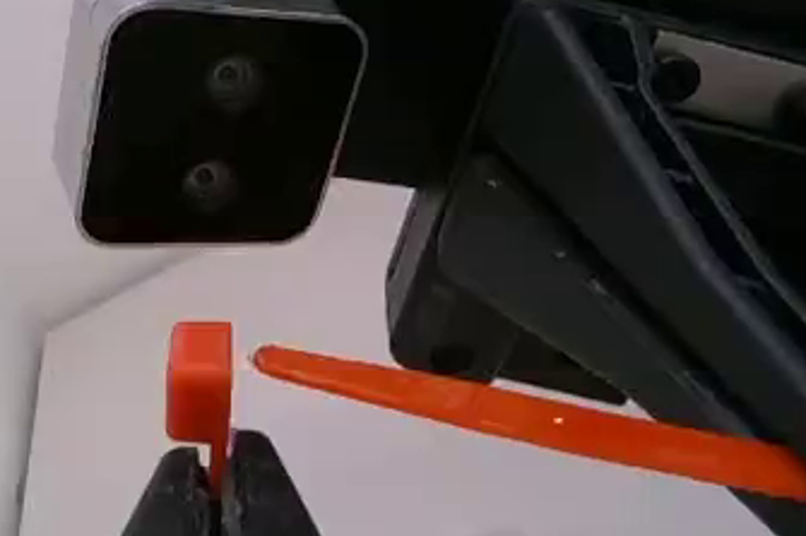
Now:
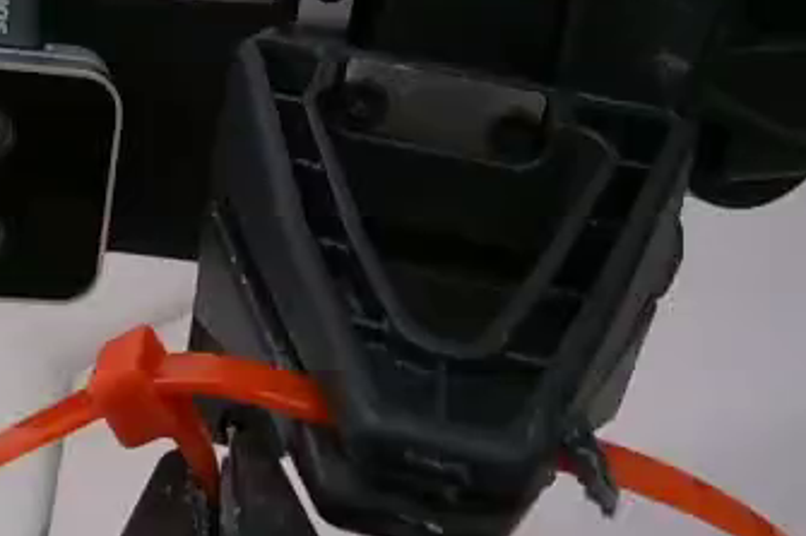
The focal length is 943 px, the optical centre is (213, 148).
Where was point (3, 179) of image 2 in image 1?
moved
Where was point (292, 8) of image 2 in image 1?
moved
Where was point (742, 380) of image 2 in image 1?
hidden
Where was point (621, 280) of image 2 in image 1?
on the gripper
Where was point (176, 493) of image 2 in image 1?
on the gripper
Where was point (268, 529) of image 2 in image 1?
on the gripper
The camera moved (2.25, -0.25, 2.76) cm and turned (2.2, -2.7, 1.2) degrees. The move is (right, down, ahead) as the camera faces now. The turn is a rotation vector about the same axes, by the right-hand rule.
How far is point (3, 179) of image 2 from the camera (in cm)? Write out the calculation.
Same point in image 1: it moved, so can't triangulate
Depth ≈ 15.6 cm
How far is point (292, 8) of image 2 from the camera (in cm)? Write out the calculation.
Same point in image 1: it moved, so can't triangulate
Depth ≈ 16.2 cm
